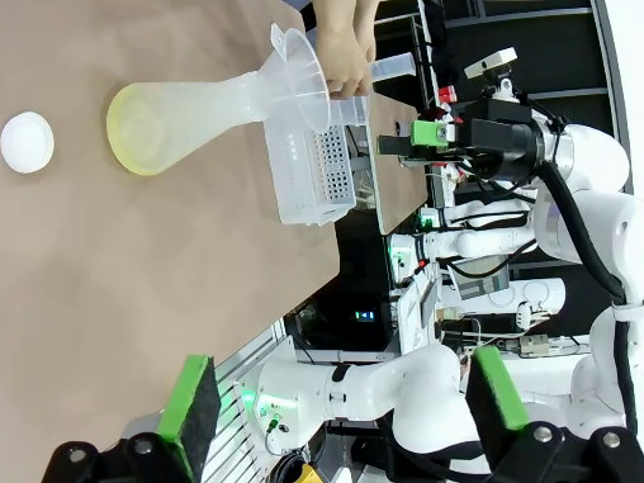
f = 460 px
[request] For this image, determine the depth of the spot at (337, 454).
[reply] About 2.89 m
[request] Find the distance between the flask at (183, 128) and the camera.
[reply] About 0.41 m
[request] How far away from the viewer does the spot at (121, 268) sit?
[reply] About 0.45 m
